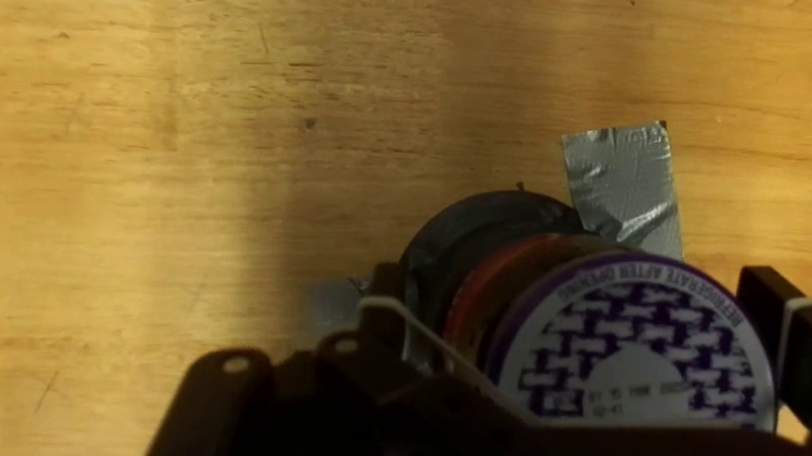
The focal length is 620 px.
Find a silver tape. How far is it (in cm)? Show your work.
Position in the image: (618, 165)
Opposite edges: (573, 202), (673, 189)
Apparent size = √((673 − 573)² + (202 − 189)²) = 101 px
True size ≈ 4.7 cm
Distance = focal length × true size / apparent size = 620 × 4.7 / 101 = 28.9 cm
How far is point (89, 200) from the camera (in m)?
0.244
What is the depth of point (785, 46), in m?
0.283
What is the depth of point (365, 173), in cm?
25.8
